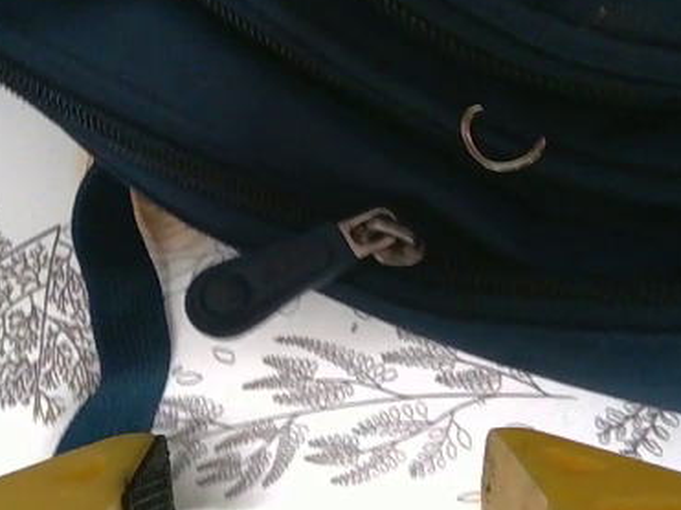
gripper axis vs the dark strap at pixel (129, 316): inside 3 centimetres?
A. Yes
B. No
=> B
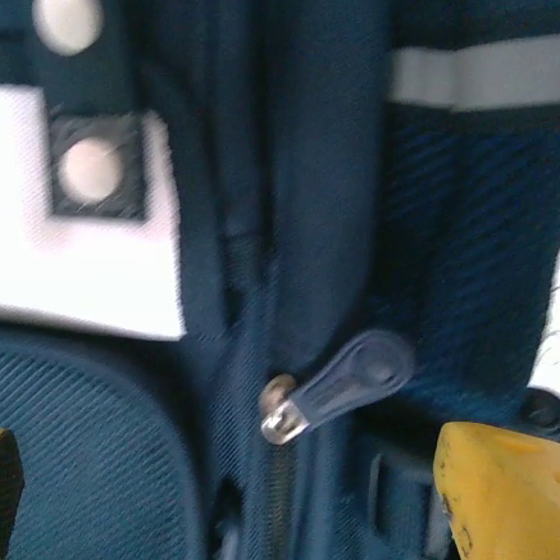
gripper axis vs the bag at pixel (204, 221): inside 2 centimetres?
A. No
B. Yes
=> A
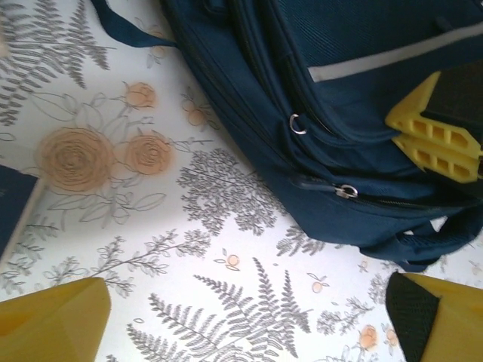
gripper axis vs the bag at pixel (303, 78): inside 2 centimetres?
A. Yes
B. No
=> B
